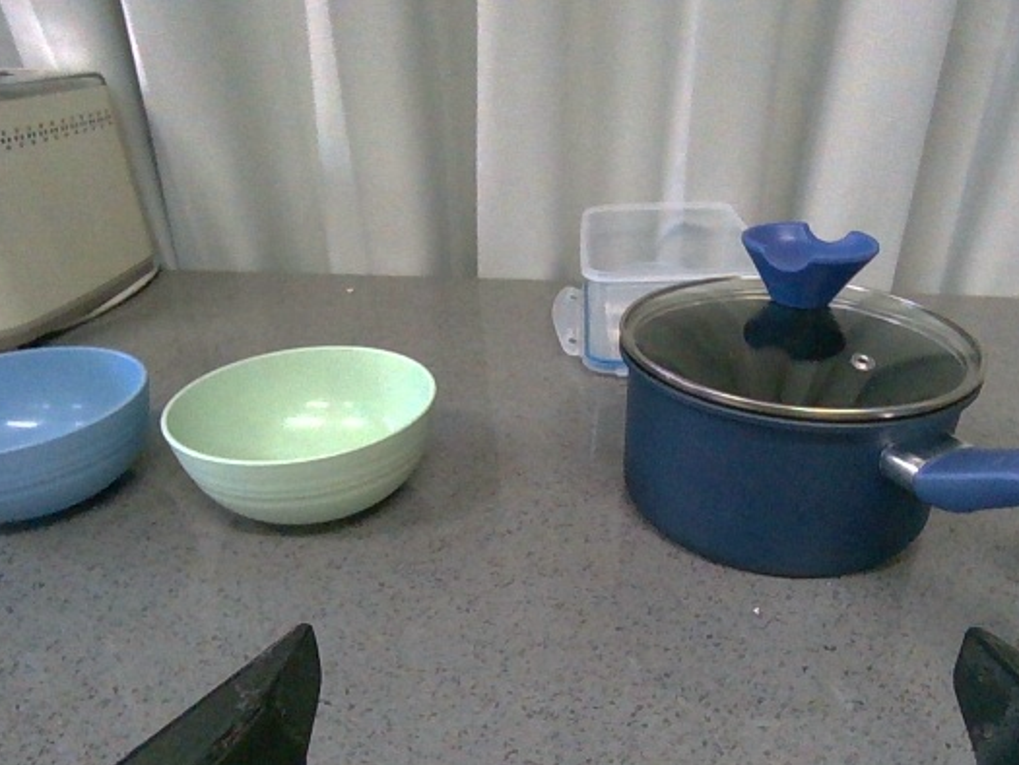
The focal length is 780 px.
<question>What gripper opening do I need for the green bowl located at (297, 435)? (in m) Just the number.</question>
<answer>0.12</answer>
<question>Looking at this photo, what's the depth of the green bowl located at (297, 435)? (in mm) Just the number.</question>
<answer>433</answer>
